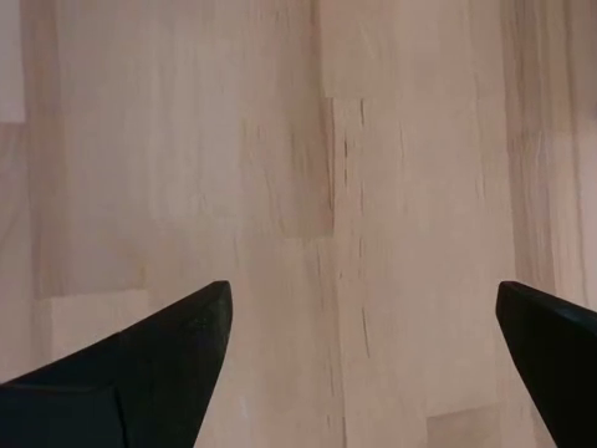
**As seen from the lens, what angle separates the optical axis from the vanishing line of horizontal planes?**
Approximately 80°.

